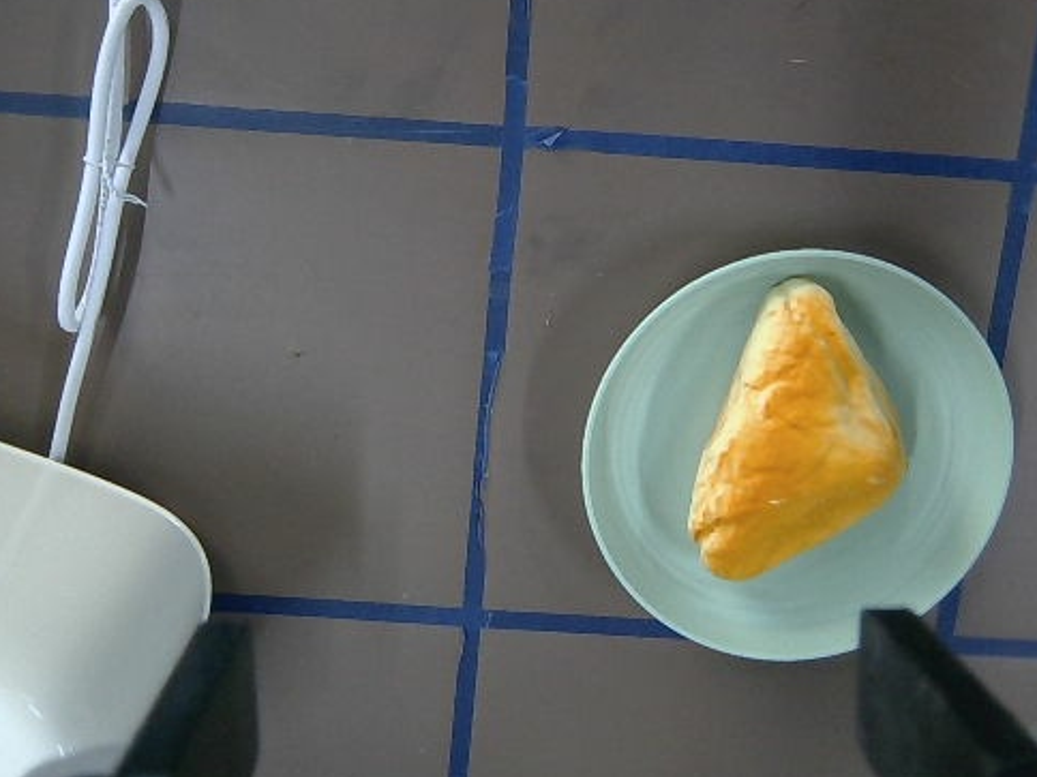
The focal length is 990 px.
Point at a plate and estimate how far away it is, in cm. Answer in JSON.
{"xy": [665, 388], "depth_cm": 46.3}
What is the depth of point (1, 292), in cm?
46.4
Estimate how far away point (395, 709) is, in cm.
50.2
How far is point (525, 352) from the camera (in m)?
0.469
